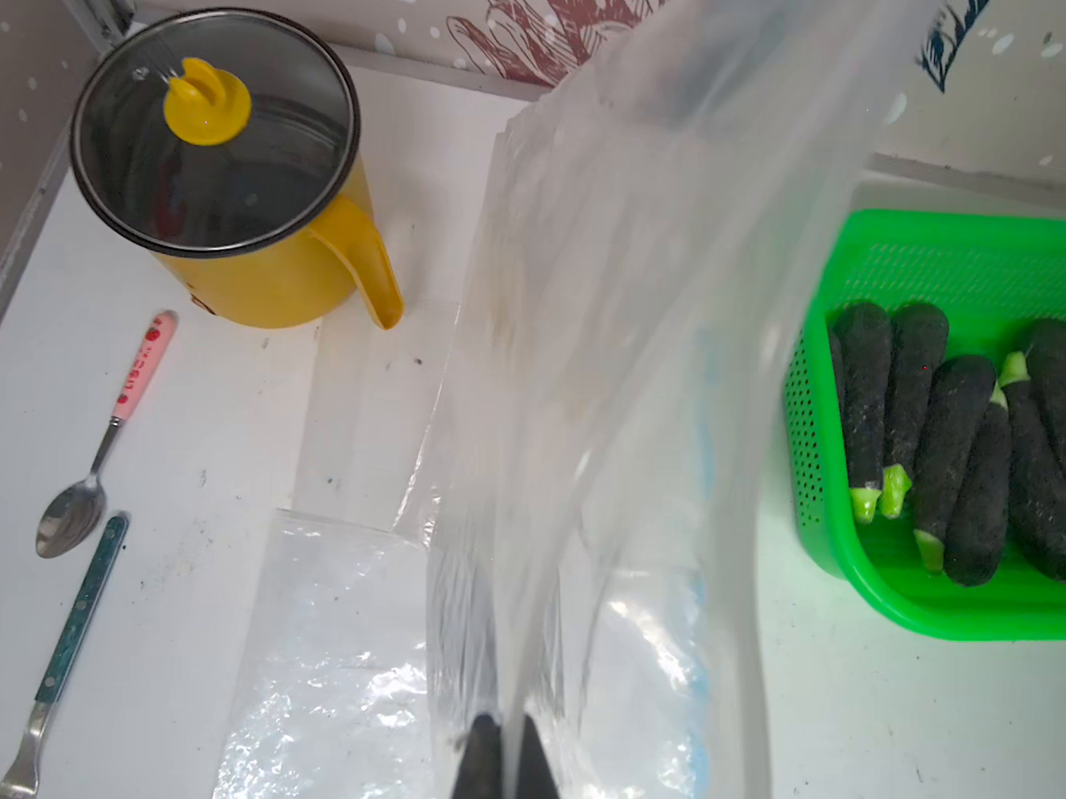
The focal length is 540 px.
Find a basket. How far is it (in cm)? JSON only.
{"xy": [1003, 273], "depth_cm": 41.3}
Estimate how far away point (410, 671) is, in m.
0.38
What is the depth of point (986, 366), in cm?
40.8
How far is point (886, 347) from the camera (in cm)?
41.9
